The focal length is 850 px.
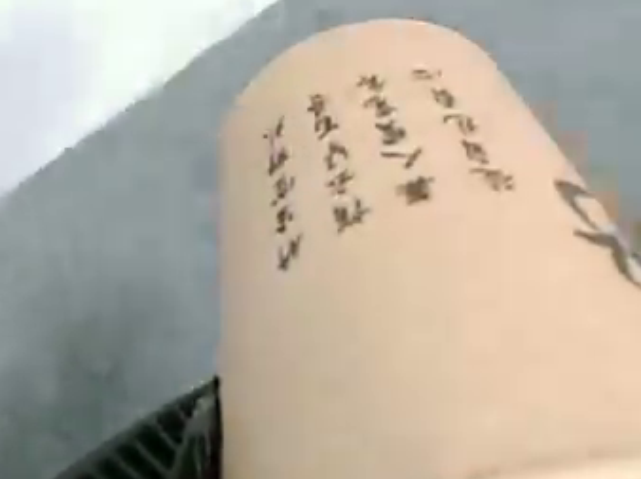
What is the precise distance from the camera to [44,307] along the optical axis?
0.395m

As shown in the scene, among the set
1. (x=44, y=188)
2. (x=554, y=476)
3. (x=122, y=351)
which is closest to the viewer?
(x=554, y=476)

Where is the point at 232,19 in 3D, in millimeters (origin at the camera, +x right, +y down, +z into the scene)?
(-43, -105, 415)

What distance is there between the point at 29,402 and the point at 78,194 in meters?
0.103

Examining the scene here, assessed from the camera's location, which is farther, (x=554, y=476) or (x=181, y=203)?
(x=181, y=203)

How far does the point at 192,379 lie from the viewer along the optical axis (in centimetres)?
36.0

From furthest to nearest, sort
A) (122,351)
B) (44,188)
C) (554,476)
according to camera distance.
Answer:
(44,188), (122,351), (554,476)

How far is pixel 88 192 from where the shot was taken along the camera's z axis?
16.15 inches

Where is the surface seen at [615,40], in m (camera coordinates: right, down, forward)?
(0.115, -0.078, 0.353)

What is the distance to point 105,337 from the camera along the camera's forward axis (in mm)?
379

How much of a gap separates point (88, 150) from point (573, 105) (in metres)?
0.225

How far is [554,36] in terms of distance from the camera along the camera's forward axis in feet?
1.182

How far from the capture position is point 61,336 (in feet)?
1.269

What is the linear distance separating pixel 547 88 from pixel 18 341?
0.260 metres

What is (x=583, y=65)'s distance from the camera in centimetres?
35.3

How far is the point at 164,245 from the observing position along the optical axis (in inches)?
15.22

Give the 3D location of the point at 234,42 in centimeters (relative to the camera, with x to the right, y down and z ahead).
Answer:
(-4.1, -9.4, 41.2)

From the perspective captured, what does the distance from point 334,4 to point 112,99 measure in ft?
0.382

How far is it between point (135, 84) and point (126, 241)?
8.1 cm

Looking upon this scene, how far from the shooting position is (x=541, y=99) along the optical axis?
1.161 ft

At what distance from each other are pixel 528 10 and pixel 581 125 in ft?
0.188

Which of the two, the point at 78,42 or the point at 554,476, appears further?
the point at 78,42
